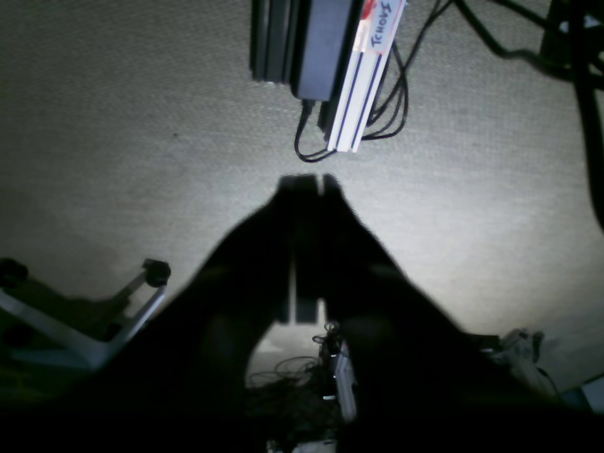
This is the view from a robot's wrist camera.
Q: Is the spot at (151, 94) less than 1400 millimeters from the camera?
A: yes
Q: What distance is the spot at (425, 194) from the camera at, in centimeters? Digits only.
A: 87.3
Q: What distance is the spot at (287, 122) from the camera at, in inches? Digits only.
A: 26.6
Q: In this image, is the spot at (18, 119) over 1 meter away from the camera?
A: no
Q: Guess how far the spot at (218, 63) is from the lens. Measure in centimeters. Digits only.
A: 58.7
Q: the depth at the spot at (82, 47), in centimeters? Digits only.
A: 55.8
